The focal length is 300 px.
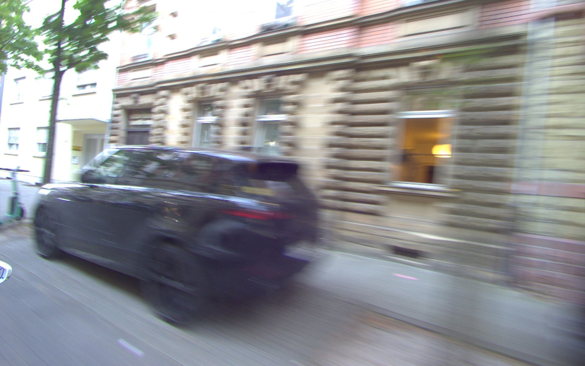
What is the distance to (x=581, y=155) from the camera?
15.4 ft

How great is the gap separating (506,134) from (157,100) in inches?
396

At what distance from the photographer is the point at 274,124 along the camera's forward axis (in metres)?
8.14

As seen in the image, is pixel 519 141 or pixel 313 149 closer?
pixel 519 141

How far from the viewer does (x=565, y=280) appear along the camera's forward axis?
468 centimetres

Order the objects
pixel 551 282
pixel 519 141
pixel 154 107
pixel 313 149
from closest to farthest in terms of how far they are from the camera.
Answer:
pixel 551 282 < pixel 519 141 < pixel 313 149 < pixel 154 107

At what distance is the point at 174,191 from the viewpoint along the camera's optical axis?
10.1 ft

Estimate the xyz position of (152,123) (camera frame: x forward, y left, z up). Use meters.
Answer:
(10.91, 5.13, 2.35)

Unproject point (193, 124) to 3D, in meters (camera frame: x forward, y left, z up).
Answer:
(9.33, 3.13, 1.98)

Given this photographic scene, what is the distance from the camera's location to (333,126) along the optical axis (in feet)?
22.2

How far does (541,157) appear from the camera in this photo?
4948 millimetres

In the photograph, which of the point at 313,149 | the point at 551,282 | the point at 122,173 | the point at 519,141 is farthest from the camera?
the point at 313,149

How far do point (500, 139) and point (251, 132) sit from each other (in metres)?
5.54

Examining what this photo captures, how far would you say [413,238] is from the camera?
19.3 feet

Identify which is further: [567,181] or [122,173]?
[567,181]

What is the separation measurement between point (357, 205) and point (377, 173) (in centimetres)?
78

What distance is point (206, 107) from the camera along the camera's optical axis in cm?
979

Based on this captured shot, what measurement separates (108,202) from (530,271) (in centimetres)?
627

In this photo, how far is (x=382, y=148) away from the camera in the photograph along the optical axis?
6.34 m

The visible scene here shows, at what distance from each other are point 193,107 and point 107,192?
6.33m

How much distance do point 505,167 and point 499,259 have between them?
154 cm

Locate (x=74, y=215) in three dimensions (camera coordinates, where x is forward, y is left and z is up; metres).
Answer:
(3.86, 2.82, -0.30)

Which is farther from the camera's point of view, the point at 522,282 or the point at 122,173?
the point at 522,282
